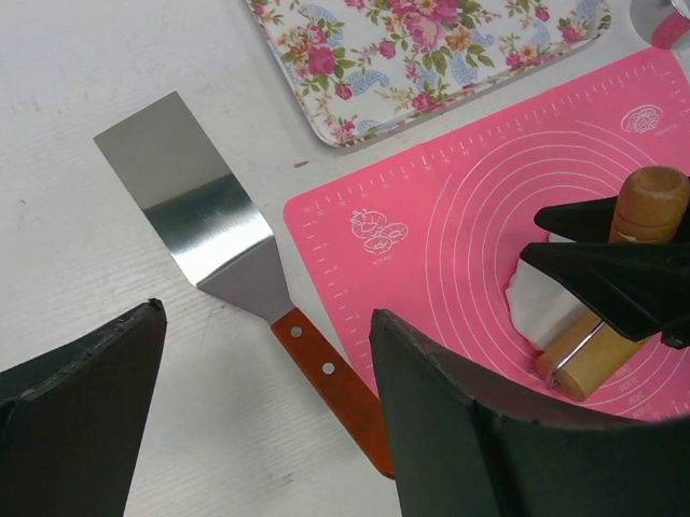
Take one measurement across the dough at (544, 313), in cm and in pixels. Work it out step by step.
Actual size: about 5.3 cm
Edge pixels: (509, 283), (564, 330)
Apparent size = sqrt((564 - 509)^2 + (330 - 283)^2) = 72 px
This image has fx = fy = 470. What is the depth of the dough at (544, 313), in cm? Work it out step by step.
Depth = focal length * actual size / apparent size = 470 * 5.3 / 72 = 34.6 cm
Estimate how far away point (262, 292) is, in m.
0.336
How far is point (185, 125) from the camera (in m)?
0.348
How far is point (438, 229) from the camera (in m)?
0.368
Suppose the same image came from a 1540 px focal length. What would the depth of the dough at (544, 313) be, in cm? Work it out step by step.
Depth = focal length * actual size / apparent size = 1540 * 5.3 / 72 = 113.4 cm
